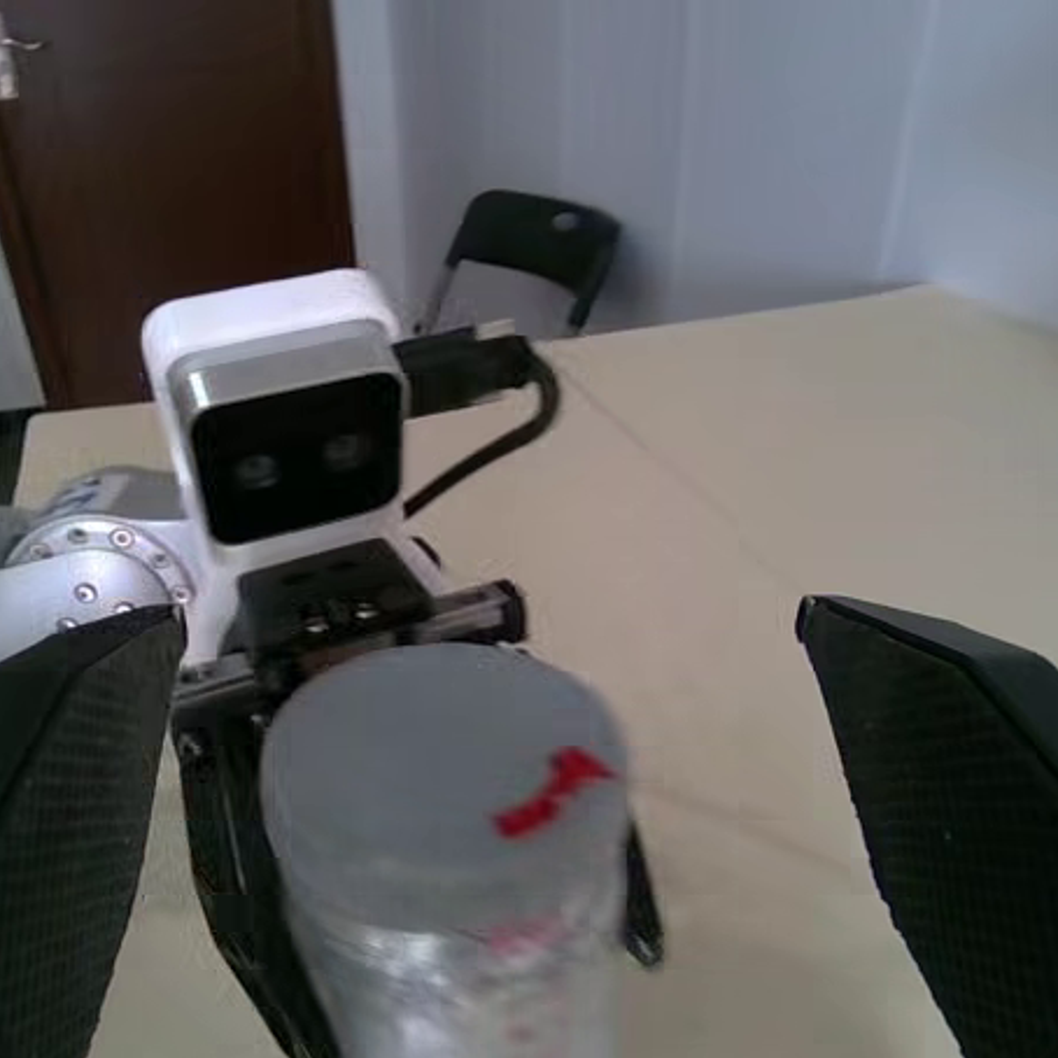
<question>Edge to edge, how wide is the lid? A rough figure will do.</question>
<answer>I'd say 4 centimetres.</answer>
